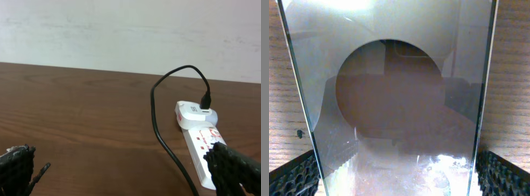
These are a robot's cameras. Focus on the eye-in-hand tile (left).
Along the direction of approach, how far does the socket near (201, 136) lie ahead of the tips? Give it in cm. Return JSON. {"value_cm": 18.9}
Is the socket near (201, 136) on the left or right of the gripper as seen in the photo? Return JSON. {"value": "right"}
